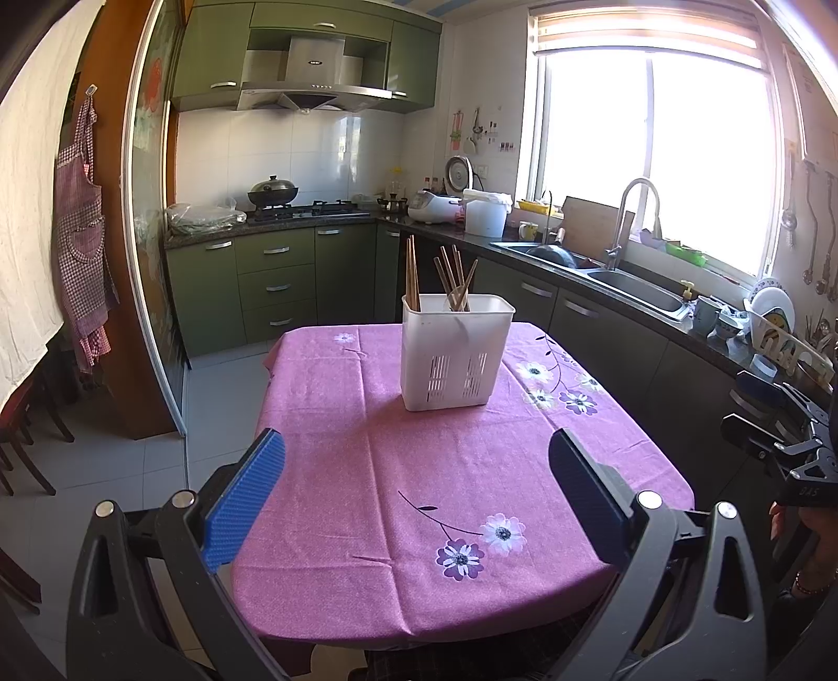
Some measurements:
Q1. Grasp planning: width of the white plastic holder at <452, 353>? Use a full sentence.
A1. The white plastic holder at <452, 353> is approximately 140 millimetres in width.

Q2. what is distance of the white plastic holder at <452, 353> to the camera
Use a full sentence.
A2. The camera's distance to the white plastic holder at <452, 353> comes out to 420 millimetres.

